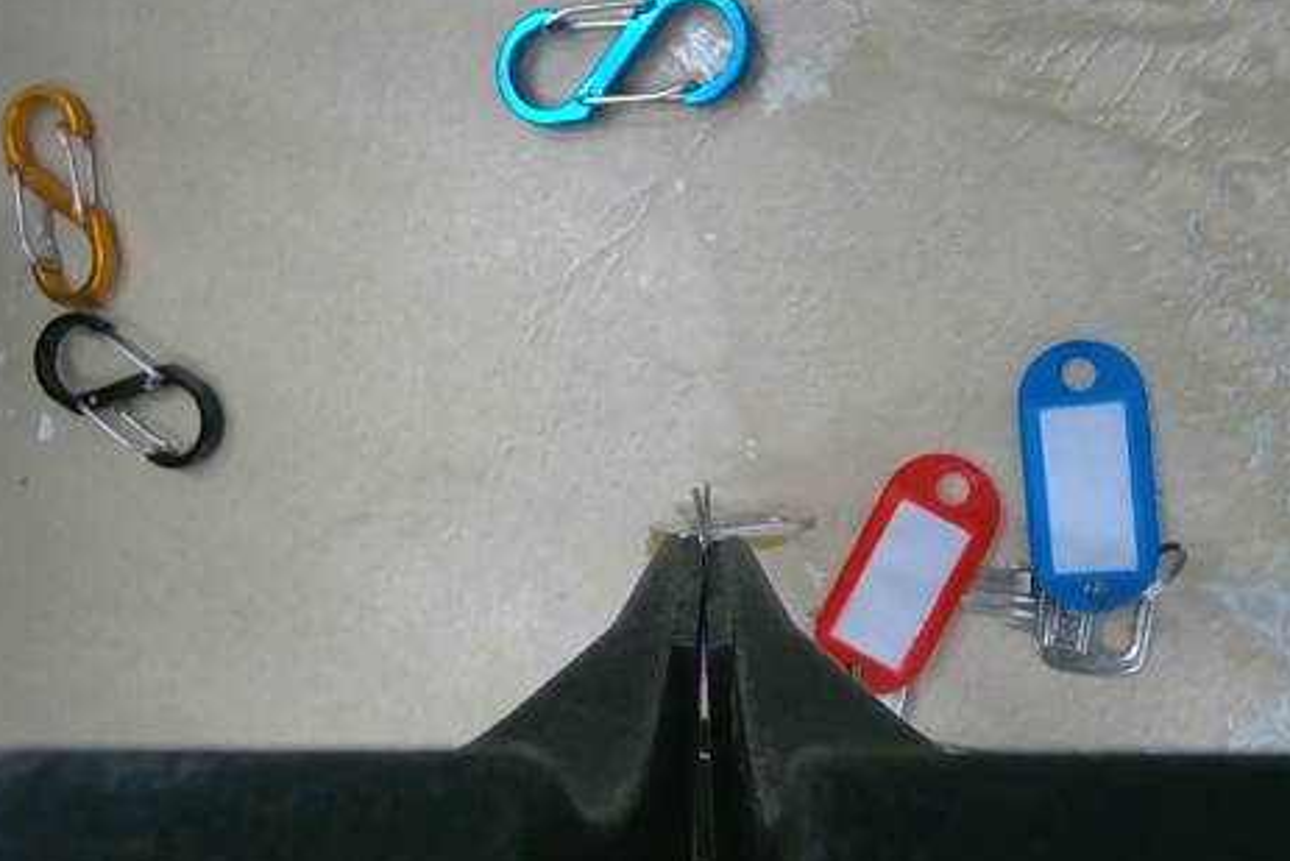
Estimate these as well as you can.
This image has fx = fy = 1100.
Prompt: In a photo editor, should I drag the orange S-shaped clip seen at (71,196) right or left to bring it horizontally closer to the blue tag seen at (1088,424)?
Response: Right

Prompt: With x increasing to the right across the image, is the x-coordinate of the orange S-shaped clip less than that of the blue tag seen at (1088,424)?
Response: Yes

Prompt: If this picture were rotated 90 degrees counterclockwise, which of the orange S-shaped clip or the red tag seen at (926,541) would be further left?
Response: The orange S-shaped clip

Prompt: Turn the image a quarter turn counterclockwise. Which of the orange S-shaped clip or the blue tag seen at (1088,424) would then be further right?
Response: The blue tag

